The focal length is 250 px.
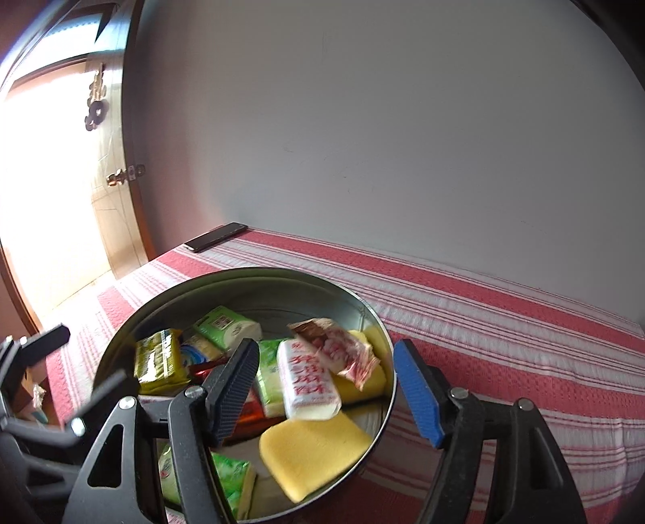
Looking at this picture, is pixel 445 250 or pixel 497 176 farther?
pixel 445 250

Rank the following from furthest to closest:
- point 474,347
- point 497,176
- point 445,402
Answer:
point 497,176 → point 474,347 → point 445,402

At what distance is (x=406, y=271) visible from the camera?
1.407 ft

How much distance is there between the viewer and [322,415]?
0.160 m

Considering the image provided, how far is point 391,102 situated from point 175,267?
519 millimetres

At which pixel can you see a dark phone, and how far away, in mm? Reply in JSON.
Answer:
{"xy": [216, 237], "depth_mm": 548}

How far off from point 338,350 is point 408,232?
13.40 inches

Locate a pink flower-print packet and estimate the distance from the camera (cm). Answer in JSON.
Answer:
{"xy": [339, 351], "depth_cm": 20.6}

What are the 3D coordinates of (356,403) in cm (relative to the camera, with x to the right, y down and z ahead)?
(2.7, 11.6, 20.2)

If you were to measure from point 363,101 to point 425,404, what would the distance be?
1.571 feet

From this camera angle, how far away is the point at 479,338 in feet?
0.910

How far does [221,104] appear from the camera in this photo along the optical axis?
19.09 inches

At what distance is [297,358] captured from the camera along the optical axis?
0.640ft

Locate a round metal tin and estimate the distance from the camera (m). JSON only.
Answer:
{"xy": [226, 278], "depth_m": 0.304}

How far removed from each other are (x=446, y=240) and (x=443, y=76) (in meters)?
0.320

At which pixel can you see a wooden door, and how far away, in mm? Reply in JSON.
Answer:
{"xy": [119, 218], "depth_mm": 706}

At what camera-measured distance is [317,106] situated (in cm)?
41.6

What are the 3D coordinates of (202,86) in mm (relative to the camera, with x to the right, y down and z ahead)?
(-344, -520, 472)

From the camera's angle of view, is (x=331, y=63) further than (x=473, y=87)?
Yes

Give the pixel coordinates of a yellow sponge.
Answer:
(315, 452)

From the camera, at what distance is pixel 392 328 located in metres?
0.302

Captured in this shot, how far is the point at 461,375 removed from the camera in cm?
22.7
